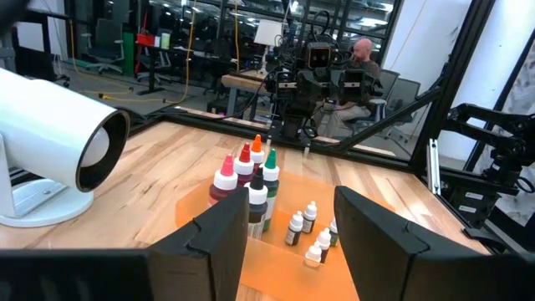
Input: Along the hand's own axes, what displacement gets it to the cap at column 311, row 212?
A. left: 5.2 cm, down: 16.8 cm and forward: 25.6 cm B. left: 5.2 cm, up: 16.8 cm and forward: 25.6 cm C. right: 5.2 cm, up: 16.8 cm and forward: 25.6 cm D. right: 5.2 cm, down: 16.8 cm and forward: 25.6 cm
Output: D
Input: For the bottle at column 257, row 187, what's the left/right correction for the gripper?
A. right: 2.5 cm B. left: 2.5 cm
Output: B
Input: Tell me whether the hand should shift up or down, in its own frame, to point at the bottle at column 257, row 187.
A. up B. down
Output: B
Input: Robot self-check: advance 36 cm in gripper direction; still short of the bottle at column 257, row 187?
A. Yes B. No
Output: B
